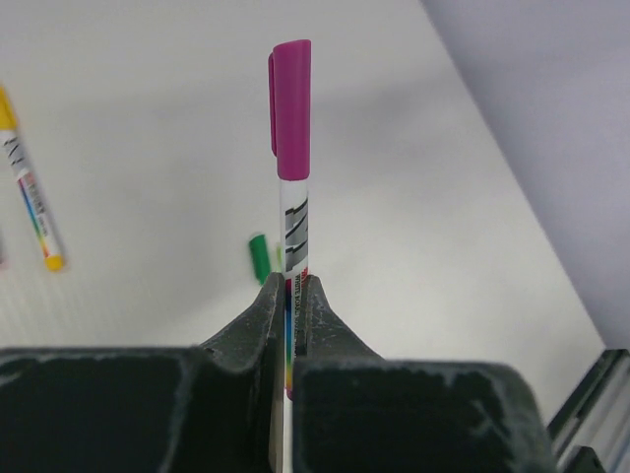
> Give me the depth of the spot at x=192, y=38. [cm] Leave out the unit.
35.8
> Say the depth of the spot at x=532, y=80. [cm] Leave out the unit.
53.6
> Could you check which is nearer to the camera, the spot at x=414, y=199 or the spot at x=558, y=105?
spot at x=414, y=199
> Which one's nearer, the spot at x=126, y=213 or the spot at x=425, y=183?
spot at x=126, y=213
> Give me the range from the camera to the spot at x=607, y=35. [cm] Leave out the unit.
46.0
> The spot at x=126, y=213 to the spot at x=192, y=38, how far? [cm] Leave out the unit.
18.7
